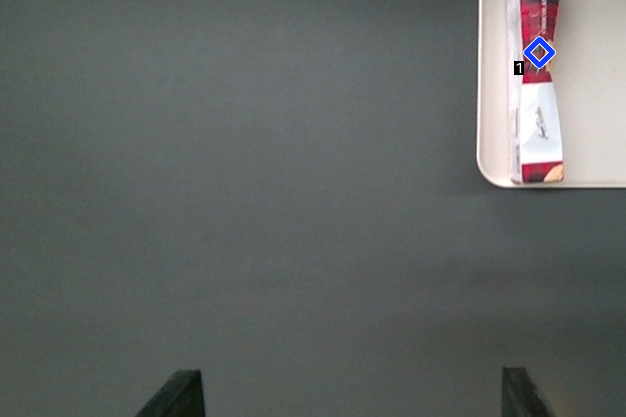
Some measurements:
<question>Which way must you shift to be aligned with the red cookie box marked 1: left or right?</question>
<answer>right</answer>
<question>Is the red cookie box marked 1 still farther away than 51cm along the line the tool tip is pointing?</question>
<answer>no</answer>
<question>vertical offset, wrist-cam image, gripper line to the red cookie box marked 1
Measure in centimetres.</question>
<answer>14.2cm up</answer>
